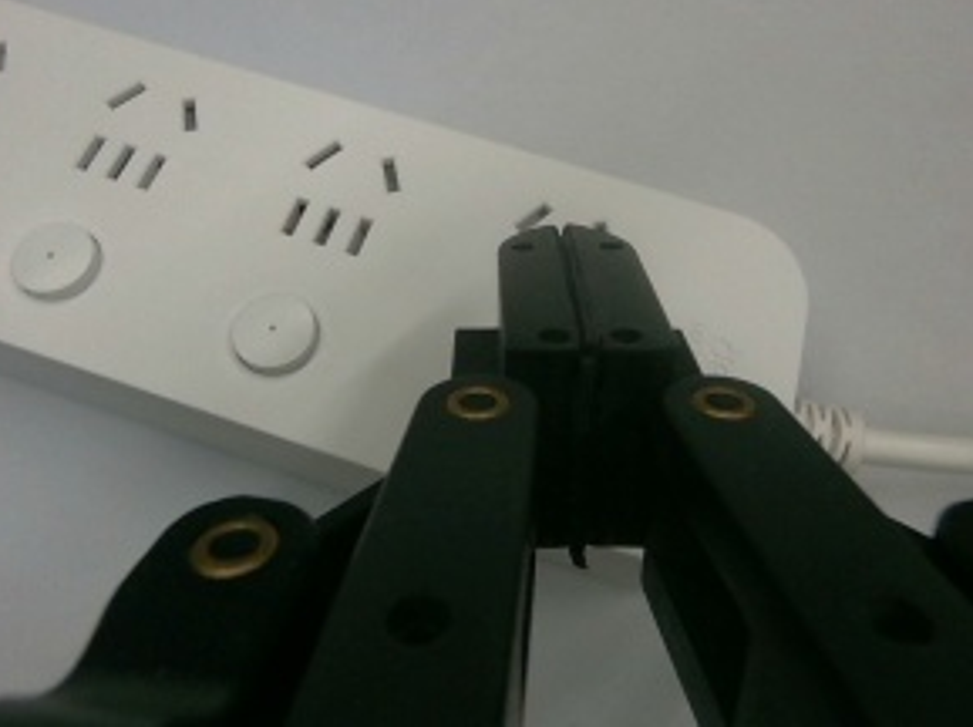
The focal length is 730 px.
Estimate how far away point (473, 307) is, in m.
0.132
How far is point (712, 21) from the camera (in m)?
0.200
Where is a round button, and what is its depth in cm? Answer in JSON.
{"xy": [55, 260], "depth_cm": 12.9}
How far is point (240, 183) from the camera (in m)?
0.139
